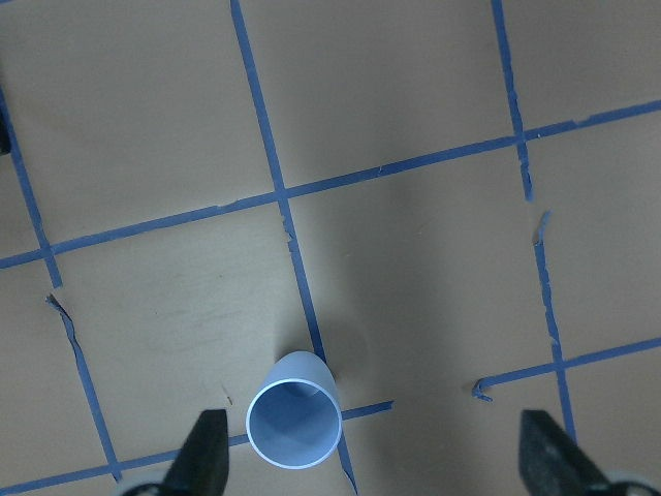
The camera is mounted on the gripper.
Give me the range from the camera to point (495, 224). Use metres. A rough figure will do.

around 0.48 metres

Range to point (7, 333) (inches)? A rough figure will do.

around 19 inches

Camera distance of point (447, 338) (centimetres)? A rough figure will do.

around 49 centimetres

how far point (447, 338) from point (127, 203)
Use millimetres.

around 350 millimetres

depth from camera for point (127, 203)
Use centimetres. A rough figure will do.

around 47 centimetres

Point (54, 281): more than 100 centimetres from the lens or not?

no

